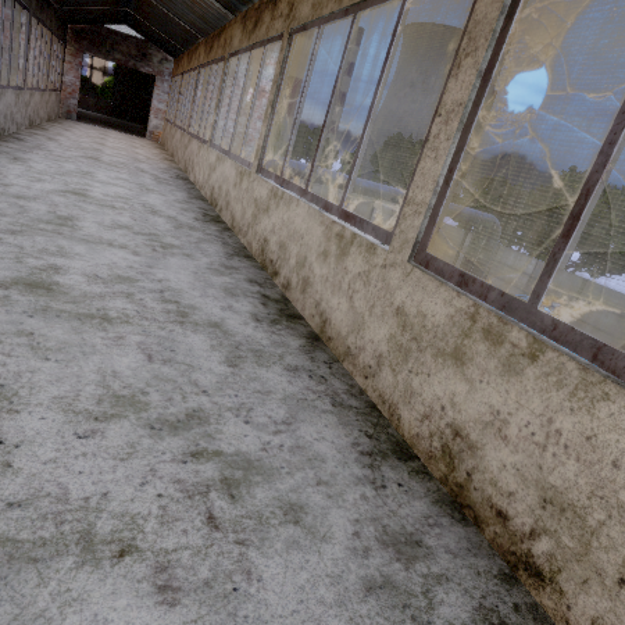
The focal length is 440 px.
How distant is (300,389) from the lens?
2483 mm

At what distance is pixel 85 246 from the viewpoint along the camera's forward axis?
3.57 m

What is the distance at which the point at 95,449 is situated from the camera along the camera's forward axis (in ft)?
5.31

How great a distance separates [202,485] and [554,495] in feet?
4.07

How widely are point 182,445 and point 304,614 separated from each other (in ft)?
2.52

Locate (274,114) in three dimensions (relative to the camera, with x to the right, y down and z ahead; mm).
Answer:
(-434, -2204, 4843)

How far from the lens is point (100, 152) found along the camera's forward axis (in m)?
9.22

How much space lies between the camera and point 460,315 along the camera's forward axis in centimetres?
209

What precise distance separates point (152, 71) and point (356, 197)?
28792mm

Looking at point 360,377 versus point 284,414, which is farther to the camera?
point 360,377

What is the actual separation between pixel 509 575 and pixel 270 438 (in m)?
1.03

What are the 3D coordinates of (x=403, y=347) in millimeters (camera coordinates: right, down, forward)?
(477, 185, 2417)

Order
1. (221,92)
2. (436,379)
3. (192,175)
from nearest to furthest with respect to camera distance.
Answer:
1. (436,379)
2. (221,92)
3. (192,175)

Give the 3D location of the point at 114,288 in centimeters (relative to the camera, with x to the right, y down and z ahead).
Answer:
(-137, -17, 298)

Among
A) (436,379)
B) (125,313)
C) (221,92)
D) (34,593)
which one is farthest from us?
(221,92)

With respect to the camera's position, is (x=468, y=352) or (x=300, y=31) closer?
(x=468, y=352)

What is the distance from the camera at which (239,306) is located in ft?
11.0

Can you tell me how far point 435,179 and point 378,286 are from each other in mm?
683

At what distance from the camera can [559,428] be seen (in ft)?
5.36

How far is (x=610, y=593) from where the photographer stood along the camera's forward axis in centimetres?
144

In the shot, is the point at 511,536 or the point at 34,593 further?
the point at 511,536

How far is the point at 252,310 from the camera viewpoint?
3.35 m

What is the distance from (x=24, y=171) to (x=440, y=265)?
566 cm
